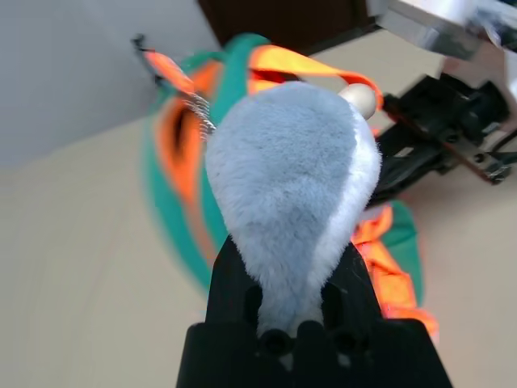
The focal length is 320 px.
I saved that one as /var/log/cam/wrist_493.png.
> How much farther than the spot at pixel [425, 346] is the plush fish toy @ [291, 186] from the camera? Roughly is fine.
3 cm.
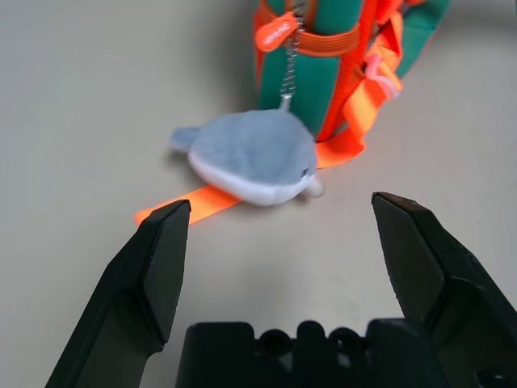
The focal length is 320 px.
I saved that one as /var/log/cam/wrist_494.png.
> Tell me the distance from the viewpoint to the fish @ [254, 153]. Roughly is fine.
21 cm.
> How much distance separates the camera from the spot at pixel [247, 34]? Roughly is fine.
35 cm.
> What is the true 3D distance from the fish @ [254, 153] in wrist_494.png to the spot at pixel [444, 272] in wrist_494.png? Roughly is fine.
15 cm.
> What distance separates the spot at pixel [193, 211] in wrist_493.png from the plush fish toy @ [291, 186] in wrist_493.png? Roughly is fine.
8 cm.
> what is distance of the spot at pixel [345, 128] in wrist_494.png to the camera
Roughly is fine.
27 cm.
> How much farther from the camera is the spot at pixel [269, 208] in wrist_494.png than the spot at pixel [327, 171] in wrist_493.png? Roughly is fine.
15 cm.
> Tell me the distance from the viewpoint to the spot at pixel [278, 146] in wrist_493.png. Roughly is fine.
9 cm.
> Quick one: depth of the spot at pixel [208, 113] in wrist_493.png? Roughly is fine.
16 cm.
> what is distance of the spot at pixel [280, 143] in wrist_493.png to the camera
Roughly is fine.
9 cm.
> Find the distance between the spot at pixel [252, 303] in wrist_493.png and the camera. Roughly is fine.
8 cm.
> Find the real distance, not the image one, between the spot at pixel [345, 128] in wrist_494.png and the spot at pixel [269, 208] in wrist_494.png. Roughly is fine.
10 cm.
